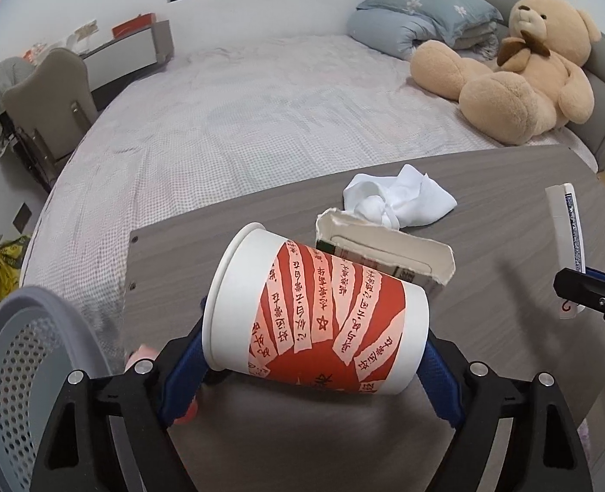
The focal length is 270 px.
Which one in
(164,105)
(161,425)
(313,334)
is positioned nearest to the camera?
(161,425)

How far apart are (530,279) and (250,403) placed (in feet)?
0.770

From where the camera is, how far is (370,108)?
0.537 meters

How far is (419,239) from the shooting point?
0.142 metres

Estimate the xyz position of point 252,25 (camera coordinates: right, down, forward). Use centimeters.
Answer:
(-30.4, -127.8, 112.1)

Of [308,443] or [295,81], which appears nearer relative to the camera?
[308,443]

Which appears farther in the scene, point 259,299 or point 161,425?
point 259,299

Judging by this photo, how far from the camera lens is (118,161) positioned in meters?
0.454

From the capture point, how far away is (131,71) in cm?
82.9

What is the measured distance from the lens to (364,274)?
0.331 feet

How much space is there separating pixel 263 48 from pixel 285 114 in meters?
0.857

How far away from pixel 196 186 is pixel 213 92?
0.448 m

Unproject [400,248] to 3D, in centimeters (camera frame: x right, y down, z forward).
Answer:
(5.5, 0.2, 14.2)

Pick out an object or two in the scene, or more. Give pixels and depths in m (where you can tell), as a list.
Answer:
- grey perforated basket [23, 365]
- teddy bear [527, 71]
- grey wood table [506, 222]: 0.199 m
- bed [269, 105]: 0.549 m
- red-and-white paper cup [312, 317]: 0.088 m

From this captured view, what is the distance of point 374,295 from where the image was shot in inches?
3.71

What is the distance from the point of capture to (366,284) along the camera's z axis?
0.097 metres

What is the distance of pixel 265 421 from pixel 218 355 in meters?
0.066

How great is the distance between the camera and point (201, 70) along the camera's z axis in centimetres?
83.6
